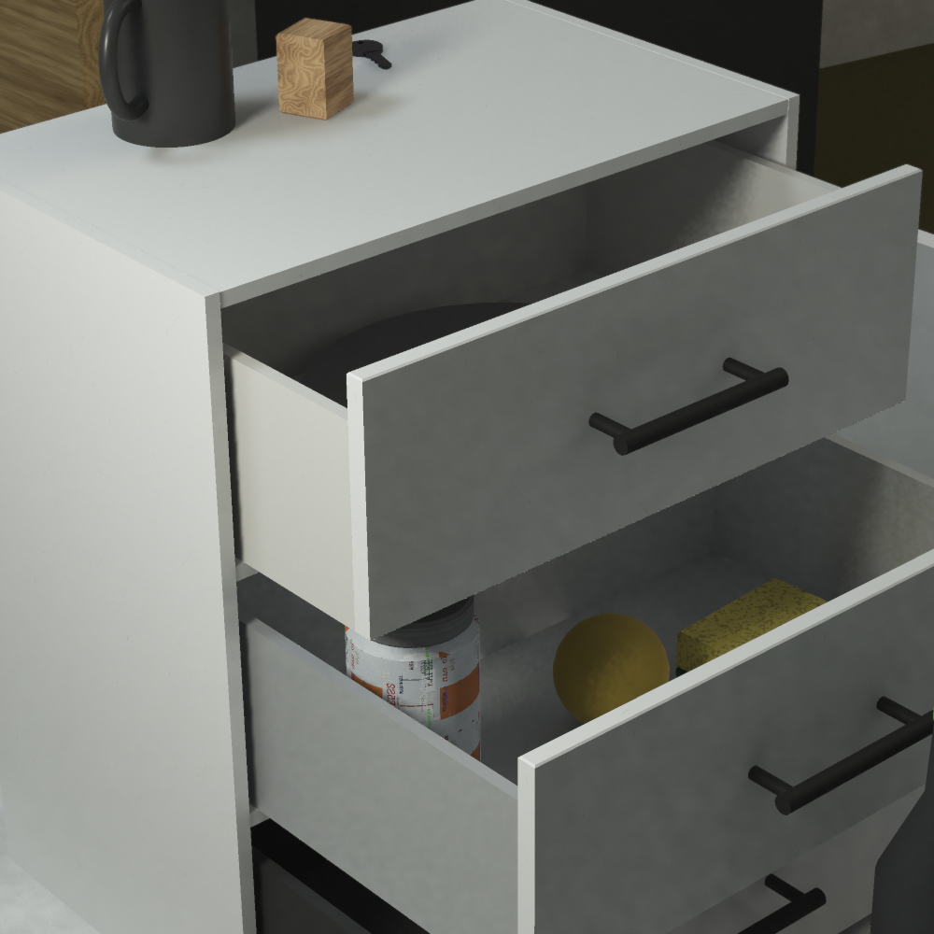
Operator: Tell me the width of the block near (315,68) in the real world. Answer in a sentence.
Robot: Width-wise, the block near (315,68) comes in at 0.04 m.
Operator: What's the distance to the block near (315,68) from the camera position? Answer in a sentence.
Robot: The distance from the camera to the block near (315,68) is 1.53 m.
